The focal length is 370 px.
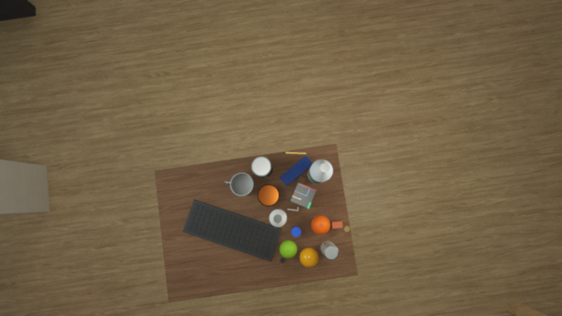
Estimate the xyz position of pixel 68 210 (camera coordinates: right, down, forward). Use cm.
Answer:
(-131.0, 32.2, 225.3)

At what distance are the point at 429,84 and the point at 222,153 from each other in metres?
1.367

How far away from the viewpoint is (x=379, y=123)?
2273 millimetres

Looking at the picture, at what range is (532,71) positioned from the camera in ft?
7.511

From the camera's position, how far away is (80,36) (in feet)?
7.799

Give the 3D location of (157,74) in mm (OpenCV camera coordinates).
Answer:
(-787, -534, 2338)

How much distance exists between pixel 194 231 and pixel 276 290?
97.3 cm

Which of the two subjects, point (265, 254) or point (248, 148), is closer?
point (265, 254)

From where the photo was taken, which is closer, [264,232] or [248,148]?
[264,232]

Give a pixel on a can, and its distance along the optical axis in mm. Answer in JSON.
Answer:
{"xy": [268, 195], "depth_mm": 1394}

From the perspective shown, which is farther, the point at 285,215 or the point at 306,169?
the point at 306,169

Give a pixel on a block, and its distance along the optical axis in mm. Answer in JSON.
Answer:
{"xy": [296, 170], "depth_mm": 1407}

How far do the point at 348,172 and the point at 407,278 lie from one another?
0.709 meters

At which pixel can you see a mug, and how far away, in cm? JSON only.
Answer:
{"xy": [241, 184], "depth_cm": 143.1}

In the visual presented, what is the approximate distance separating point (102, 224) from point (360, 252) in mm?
1574

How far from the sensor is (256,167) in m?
1.331

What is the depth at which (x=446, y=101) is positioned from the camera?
228.0cm

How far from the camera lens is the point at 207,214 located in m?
1.408

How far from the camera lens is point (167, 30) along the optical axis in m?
2.369

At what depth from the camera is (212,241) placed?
1401mm
